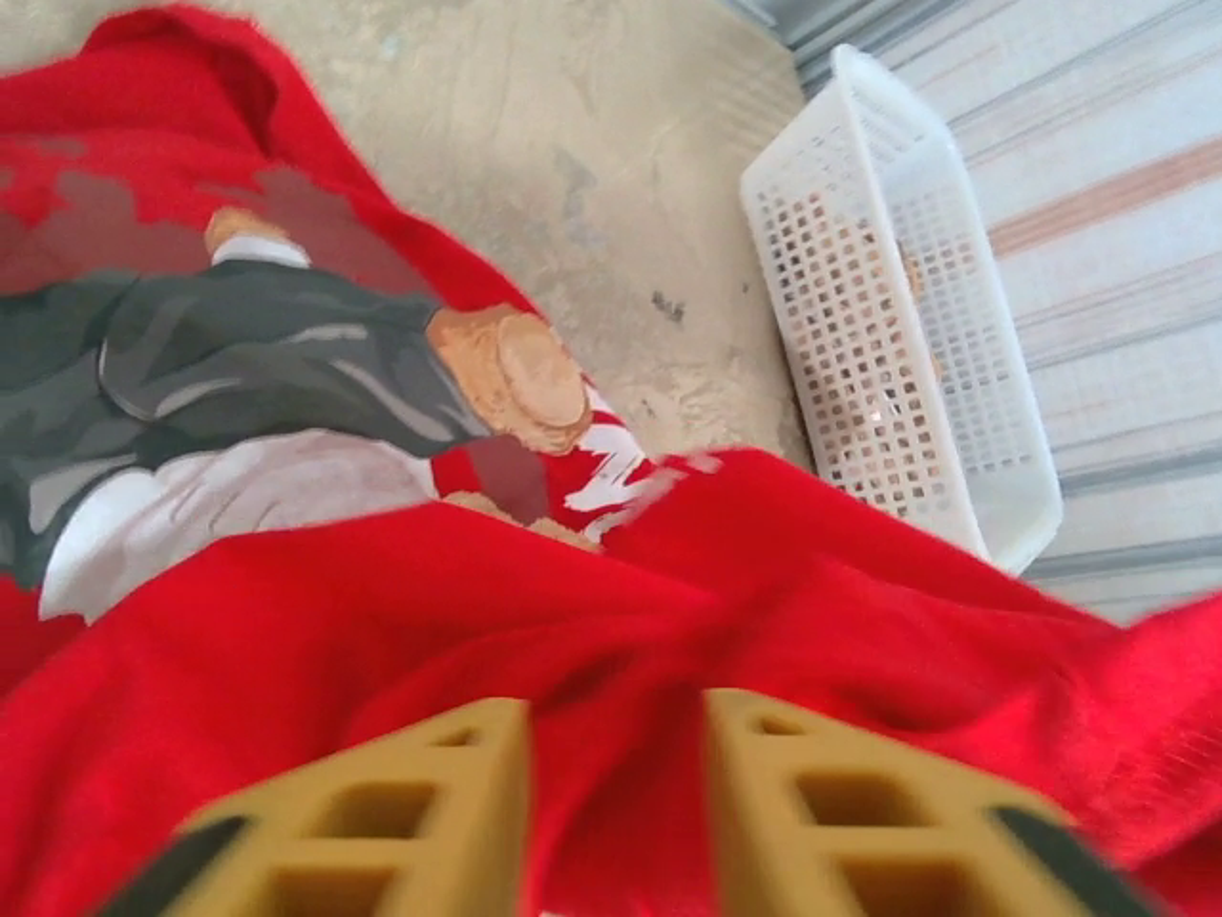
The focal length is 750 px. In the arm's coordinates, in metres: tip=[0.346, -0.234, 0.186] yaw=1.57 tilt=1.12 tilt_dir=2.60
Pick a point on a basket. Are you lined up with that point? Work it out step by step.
Basket: at (898, 287)
Spot straight below the gripper: (232, 748)
Gap right in the picture ≈ 0.306 m
Gap up in the picture ≈ 0.264 m
Picture right, in the arm's axes = (cos(yaw), sin(yaw)) = (cos(1.57), sin(1.57)) = (0.001, 1.000)
Picture up, in the arm's axes = (-sin(yaw), cos(yaw)) = (-1.000, 0.001)
Move = gap right × picture right + gap up × picture up = 0.306 × (0.001, 1.000) + 0.264 × (-1.000, 0.001) = (-0.264, 0.306) m
Goal = tip + move = (0.346, -0.234) + (-0.264, 0.306) = (0.082, 0.072) m
Length of the move = √((-0.264)² + 0.306²) = 0.404 m
Lined up (within 0.02 m)? 0.404 ≥ 0.02, so no
